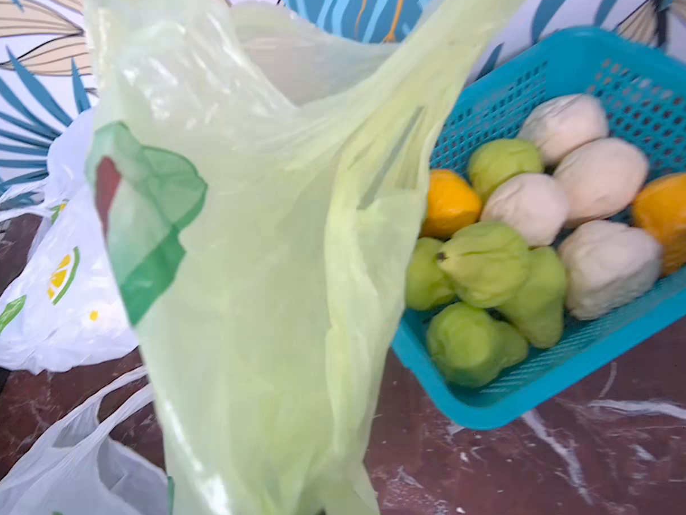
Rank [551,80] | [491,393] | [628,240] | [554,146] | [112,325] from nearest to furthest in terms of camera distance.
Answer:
[491,393], [628,240], [112,325], [554,146], [551,80]

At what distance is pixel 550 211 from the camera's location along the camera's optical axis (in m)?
0.399

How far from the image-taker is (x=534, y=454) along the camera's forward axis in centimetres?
37.3

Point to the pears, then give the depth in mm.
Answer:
[539,297], 382 mm

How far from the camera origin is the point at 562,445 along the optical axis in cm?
37.4

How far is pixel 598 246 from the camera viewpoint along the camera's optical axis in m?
0.381

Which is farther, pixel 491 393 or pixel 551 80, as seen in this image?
pixel 551 80

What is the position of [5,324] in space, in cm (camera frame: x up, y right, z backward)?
(-7.8, -41.8, -41.2)

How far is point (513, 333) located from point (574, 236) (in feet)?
0.344

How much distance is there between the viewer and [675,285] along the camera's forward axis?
345 millimetres

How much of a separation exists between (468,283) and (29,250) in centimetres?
68.9

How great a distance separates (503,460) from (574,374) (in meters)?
0.120

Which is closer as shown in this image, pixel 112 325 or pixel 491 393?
pixel 491 393

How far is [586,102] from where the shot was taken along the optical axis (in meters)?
0.447

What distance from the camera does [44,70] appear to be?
0.461 metres

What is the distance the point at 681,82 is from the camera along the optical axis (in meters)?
0.405

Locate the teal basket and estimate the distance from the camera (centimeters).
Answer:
(566, 357), 31.5 centimeters

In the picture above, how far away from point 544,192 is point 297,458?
389 millimetres

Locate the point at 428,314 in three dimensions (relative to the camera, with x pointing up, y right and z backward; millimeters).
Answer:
(-57, 87, -431)
